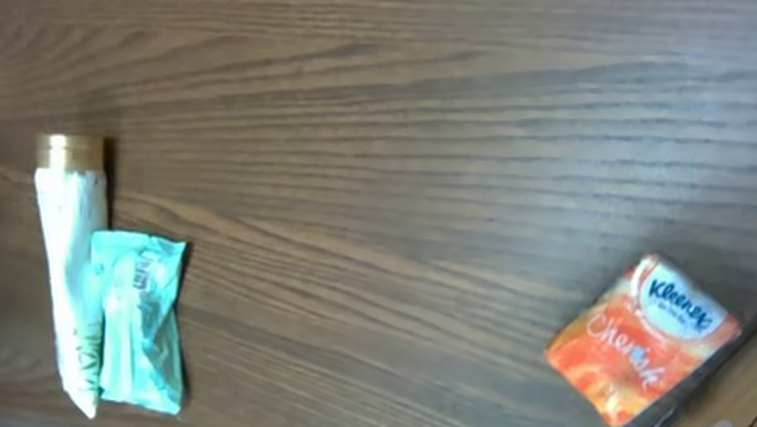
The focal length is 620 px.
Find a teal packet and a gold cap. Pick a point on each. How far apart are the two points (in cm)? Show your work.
Teal packet: at (138, 259), depth: about 44.1 cm
Gold cap: at (69, 152), depth: about 44.6 cm
Offset across the image: about 9.3 cm
Depth offset = 44.6 - 44.1 = 0.5 cm
Straight-line distance = sqrt(offset across the image^2 + depth offset^2) = sqrt(9.3^2 + 0.5^2) = 9.3 cm
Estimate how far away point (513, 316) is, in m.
0.343
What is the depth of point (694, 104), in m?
0.294
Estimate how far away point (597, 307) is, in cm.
29.9
